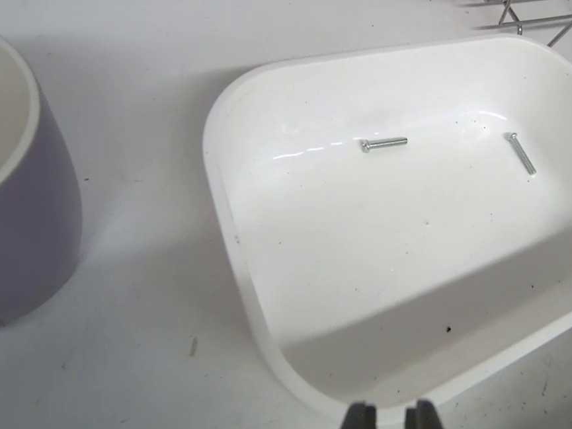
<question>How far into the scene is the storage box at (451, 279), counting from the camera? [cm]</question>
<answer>Roughly 25.6 cm.</answer>
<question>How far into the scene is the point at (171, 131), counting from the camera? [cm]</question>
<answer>Roughly 28.2 cm.</answer>
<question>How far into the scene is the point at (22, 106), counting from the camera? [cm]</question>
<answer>Roughly 17.9 cm.</answer>
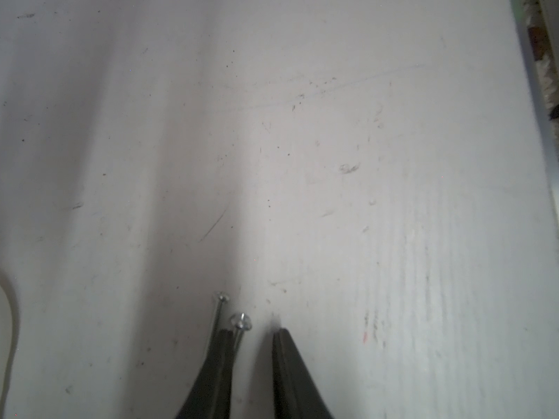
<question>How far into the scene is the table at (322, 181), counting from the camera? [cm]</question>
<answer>Roughly 11.5 cm.</answer>
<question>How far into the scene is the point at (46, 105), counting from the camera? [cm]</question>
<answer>Roughly 15.4 cm.</answer>
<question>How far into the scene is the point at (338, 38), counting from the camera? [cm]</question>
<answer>Roughly 13.2 cm.</answer>
